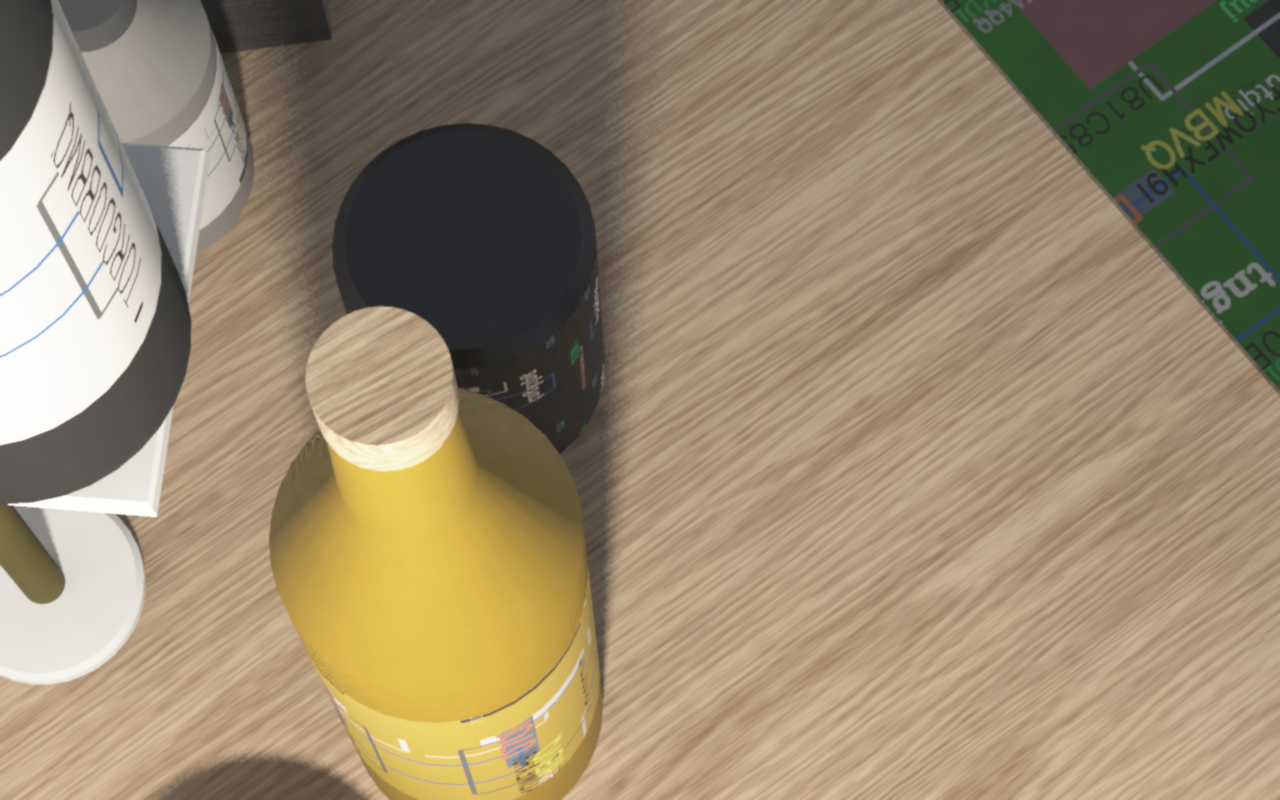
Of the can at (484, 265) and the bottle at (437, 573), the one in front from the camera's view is the bottle.
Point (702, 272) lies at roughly 91.4 cm from the camera.
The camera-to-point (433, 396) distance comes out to 58.2 cm.
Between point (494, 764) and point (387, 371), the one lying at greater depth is point (494, 764).
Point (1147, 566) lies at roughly 88.0 cm from the camera.
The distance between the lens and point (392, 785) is 82.0 cm.
